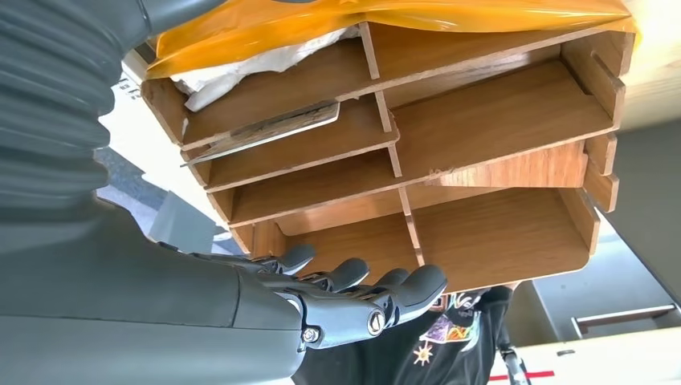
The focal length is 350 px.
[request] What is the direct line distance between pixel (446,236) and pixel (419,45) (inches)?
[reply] 5.2 in.
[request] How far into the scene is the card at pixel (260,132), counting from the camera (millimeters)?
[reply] 161 mm.
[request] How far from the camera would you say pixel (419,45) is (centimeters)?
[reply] 15.1 cm.
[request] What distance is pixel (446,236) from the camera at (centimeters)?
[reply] 23.6 cm.
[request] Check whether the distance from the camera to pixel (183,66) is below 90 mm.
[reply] No.
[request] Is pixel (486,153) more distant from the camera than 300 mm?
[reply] No.
